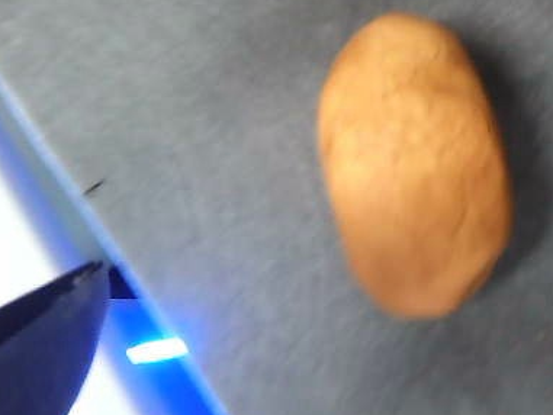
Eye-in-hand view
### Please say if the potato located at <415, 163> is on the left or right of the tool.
Right.

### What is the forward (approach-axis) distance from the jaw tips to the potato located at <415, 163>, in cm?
5.6 centimeters.

